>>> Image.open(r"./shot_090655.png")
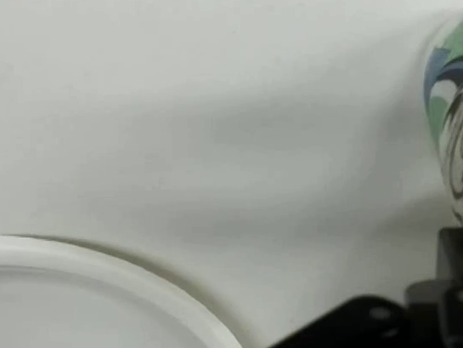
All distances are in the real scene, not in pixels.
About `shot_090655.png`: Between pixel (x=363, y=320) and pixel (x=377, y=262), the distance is 19.3 cm.
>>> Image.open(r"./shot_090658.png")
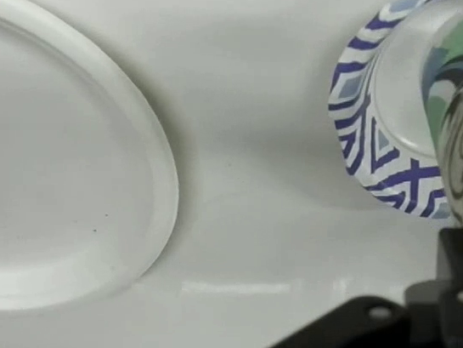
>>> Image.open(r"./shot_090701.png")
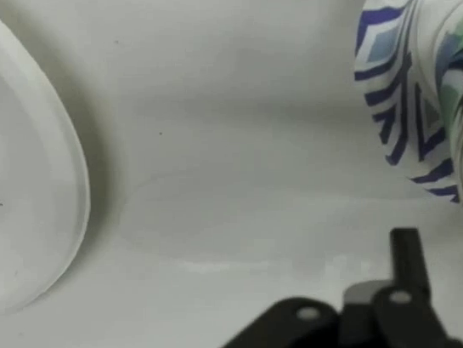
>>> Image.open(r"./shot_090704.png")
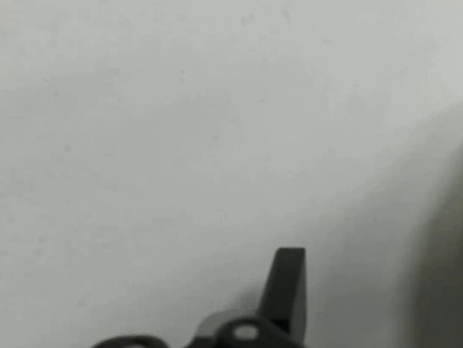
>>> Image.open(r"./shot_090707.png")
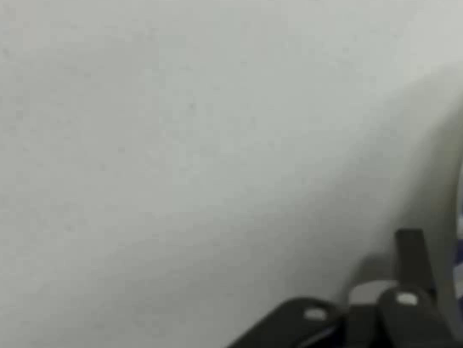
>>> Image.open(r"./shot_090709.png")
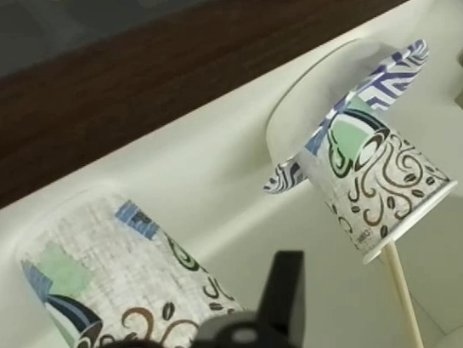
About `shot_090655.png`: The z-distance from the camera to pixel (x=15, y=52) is 26.4 cm.
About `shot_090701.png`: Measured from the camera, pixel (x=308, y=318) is 11.5 cm away.
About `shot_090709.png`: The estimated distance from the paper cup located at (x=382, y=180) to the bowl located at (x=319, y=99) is 6.9 cm.
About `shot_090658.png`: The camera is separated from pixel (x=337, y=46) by 32.7 cm.
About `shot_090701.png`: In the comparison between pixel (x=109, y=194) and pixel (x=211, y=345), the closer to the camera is pixel (x=109, y=194).
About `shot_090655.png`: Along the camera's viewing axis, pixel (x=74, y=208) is 29.3 cm out.
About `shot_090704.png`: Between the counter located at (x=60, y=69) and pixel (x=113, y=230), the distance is 4.1 cm.
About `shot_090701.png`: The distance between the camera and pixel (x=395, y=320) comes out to 11.4 cm.
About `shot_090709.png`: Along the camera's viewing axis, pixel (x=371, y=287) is 66.5 cm out.
